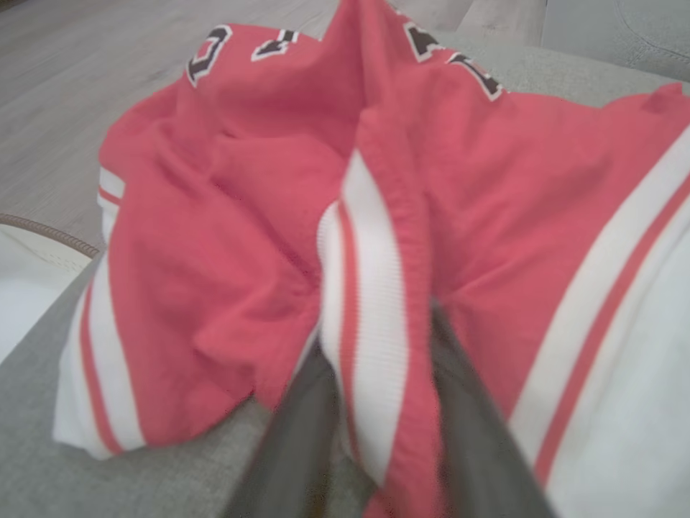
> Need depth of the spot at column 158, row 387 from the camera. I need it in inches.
4
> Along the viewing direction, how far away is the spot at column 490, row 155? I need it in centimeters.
10
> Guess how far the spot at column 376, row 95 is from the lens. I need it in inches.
4
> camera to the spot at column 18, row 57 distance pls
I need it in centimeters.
106
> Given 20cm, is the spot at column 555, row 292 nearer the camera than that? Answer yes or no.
Yes.
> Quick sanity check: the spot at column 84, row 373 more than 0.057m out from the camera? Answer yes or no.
Yes.
